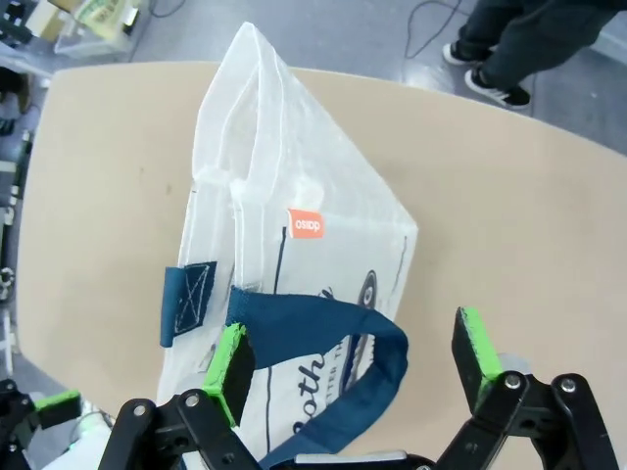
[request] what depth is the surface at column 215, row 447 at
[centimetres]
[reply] 7.5 cm
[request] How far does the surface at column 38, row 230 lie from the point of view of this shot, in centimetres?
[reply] 52.3 cm
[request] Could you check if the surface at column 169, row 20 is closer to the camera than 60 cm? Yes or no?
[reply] no
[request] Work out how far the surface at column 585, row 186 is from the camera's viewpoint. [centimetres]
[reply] 36.8 cm
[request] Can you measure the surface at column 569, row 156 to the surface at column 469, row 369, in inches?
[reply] 16.3 in
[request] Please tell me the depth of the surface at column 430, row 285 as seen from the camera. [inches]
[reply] 16.1 in
